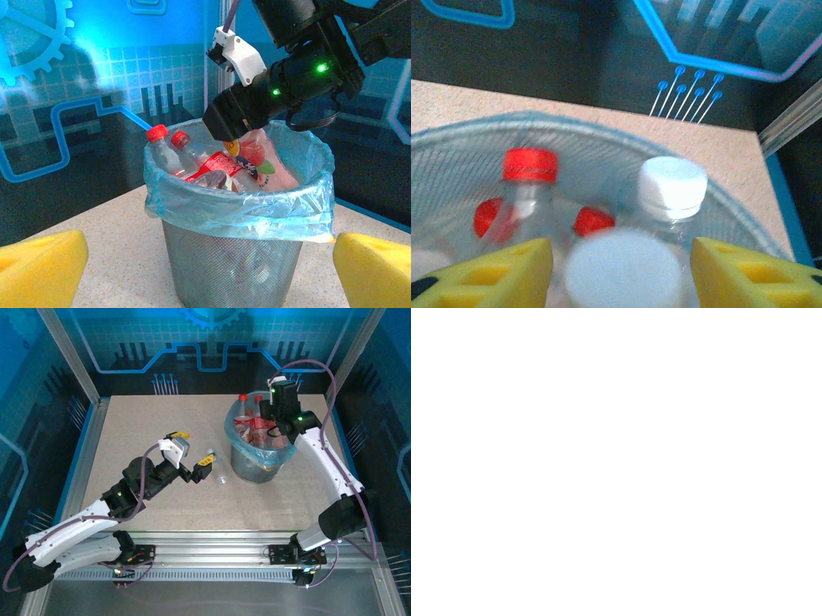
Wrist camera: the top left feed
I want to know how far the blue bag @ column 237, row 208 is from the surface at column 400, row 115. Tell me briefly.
roughly 539 mm
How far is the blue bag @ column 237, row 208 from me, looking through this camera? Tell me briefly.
Close to 254 mm.
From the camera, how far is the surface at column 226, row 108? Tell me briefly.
Depth: 326 mm.
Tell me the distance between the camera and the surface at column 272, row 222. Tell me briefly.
Roughly 258 mm.
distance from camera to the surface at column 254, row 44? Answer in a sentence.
The depth is 774 mm.
